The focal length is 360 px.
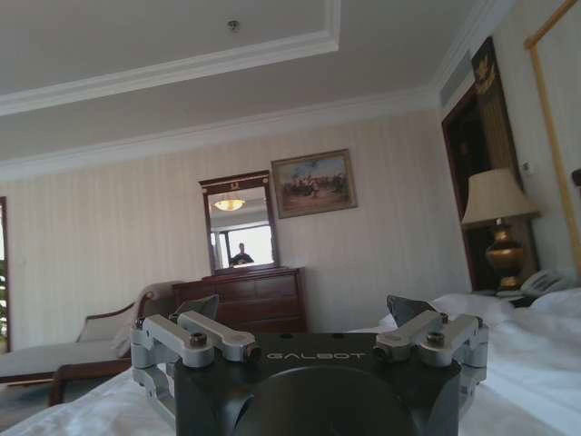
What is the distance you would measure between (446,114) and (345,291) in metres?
1.96

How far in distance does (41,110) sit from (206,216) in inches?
66.47

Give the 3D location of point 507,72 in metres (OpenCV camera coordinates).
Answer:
(1.410, -0.957, 2.256)

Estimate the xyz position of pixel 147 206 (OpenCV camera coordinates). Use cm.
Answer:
(-149.7, -16.0, 382.4)

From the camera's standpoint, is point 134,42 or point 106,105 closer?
point 134,42

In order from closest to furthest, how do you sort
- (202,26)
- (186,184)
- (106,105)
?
(202,26) < (106,105) < (186,184)

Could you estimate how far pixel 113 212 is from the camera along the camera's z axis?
386.4 centimetres

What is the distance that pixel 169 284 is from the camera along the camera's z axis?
3190 mm

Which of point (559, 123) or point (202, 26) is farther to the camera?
point (202, 26)

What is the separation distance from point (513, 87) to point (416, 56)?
997 mm

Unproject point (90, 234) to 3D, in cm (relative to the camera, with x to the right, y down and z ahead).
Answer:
(-214.6, 14.5, 386.9)

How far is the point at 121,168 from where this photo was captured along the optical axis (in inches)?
153.81

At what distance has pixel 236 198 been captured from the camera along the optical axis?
3.67m

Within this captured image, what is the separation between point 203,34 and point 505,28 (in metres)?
1.99

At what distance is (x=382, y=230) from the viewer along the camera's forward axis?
3504 mm

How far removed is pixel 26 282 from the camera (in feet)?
12.79

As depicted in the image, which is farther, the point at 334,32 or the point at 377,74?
the point at 377,74

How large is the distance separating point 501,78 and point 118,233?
3.73m

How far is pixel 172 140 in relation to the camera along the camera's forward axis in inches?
151.89

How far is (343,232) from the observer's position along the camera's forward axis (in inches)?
139.74

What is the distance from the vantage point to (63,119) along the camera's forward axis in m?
3.21

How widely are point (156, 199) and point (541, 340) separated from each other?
3672mm

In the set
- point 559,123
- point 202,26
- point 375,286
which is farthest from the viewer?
point 375,286
